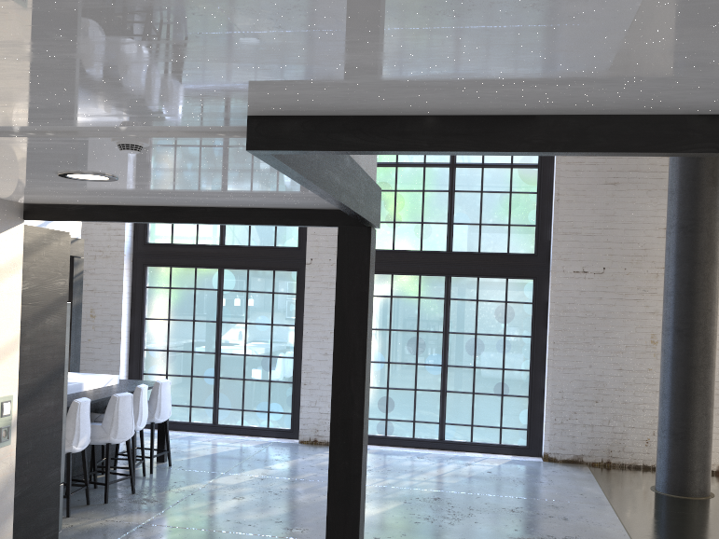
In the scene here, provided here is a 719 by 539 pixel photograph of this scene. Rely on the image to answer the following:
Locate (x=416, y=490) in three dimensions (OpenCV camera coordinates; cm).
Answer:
(56, 218, 810)

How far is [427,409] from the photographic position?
1050cm

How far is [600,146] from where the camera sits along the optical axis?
1.86 meters

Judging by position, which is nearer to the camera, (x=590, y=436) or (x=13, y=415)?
(x=13, y=415)

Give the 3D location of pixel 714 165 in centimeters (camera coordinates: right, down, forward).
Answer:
(356, -104, 845)

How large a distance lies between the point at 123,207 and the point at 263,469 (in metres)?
5.18

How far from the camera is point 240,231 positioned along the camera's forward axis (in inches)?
433

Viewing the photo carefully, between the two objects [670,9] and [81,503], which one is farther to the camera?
[81,503]

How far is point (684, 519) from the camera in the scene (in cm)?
741

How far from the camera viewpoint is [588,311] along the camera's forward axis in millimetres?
9931

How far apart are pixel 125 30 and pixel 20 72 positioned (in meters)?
0.41

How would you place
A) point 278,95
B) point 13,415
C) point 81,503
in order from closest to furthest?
1. point 278,95
2. point 13,415
3. point 81,503

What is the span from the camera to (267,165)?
274 cm

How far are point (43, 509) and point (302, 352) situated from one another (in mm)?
5941

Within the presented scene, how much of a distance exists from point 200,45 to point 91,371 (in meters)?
10.2

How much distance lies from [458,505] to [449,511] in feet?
0.81

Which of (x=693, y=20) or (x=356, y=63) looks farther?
(x=356, y=63)

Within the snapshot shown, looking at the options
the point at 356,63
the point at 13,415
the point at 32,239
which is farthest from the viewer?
the point at 32,239

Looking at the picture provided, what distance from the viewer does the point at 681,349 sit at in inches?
332

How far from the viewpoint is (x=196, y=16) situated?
4.26 ft

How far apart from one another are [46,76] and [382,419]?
30.3 ft

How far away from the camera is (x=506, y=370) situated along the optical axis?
10370mm

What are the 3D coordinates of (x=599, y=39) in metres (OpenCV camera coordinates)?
(0.38, -0.37, 1.35)
